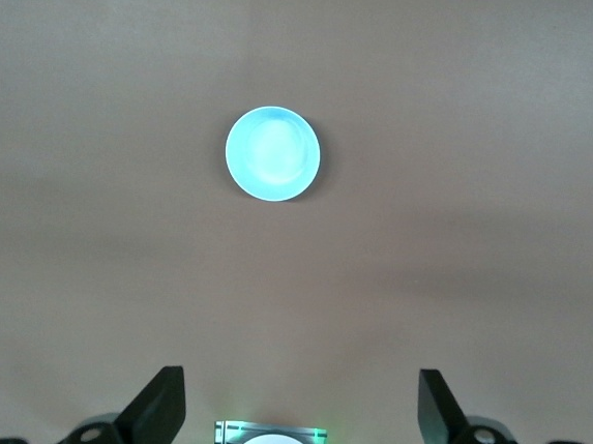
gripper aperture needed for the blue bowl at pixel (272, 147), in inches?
About 4.7 in.
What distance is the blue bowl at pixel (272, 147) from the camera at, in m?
About 0.547 m.
